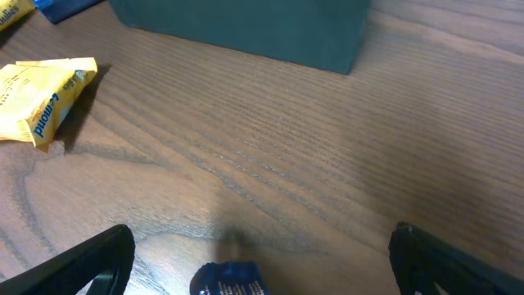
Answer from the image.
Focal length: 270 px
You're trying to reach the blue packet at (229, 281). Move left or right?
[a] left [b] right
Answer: a
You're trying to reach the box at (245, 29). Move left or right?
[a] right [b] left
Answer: b
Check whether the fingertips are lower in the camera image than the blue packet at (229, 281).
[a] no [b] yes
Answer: a
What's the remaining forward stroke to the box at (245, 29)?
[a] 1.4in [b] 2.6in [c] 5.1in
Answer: c
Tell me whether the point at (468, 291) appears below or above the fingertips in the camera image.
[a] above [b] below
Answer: b
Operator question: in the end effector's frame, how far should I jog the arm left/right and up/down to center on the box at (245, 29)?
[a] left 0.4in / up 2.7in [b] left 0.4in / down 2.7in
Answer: a
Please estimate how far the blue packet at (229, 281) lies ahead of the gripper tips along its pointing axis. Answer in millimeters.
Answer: 10mm
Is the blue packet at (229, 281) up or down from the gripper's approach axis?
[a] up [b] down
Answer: b
